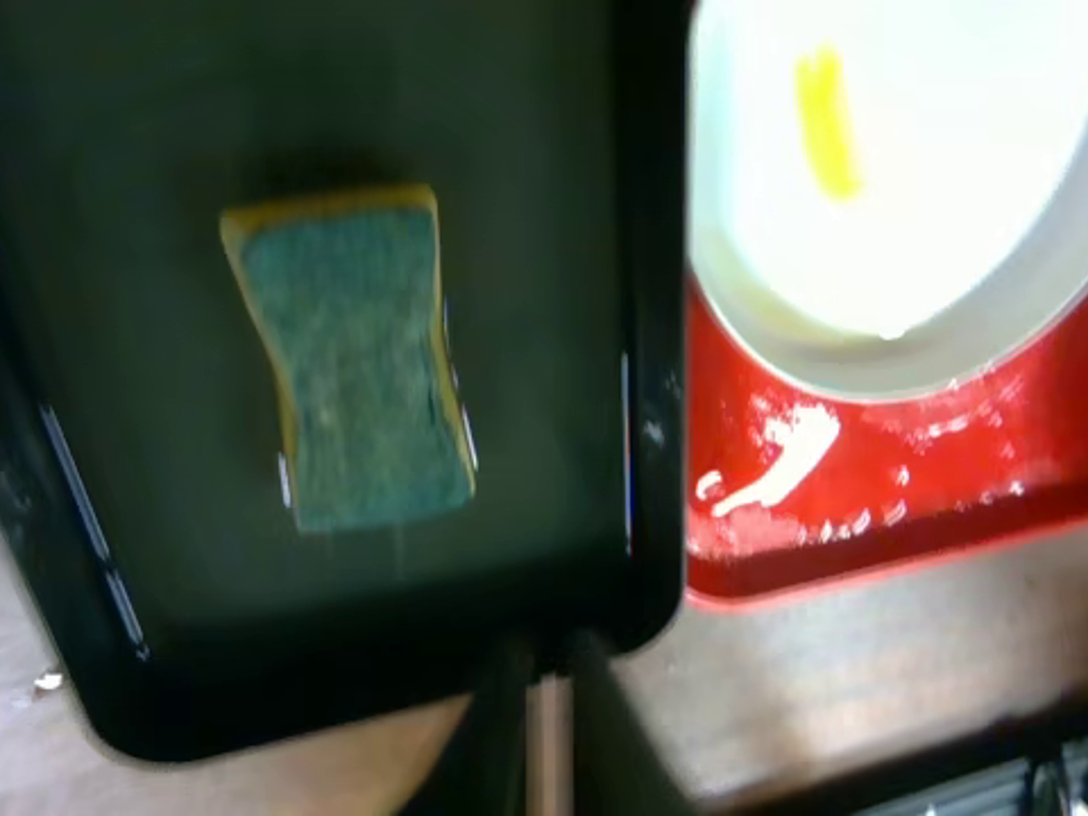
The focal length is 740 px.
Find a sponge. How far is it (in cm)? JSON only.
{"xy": [334, 252], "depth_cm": 19.0}
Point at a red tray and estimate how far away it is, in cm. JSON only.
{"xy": [957, 472], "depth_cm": 31.6}
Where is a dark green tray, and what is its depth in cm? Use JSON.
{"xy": [57, 128], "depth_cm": 18.4}
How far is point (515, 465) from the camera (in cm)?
25.7
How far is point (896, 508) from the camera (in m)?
0.315
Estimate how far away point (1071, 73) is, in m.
0.252
